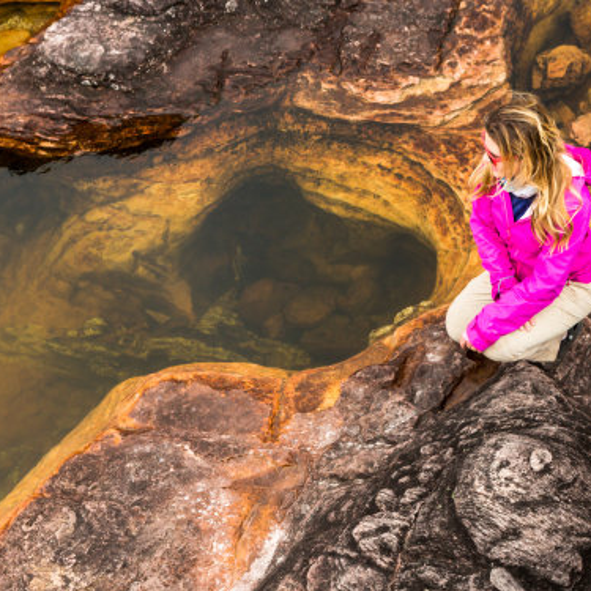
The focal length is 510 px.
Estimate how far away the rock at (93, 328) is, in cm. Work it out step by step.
Opposite edges: (80, 330), (109, 325)
Physical span ≈ 24.4 cm
Span in pixels = √((109 - 80)² + (330 - 325)²) = 29 px
Distance = focal length · physical span / span in pixels = 510 · 24.4 / 29 = 429.1 cm
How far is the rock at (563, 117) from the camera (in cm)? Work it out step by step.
Opposite edges: (552, 103), (569, 134)
Physical span ≈ 30.4 cm
Span in pixels = √((569 - 552)² + (134 - 103)²) = 35 px
Distance = focal length · physical span / span in pixels = 510 · 30.4 / 35 = 443.0 cm
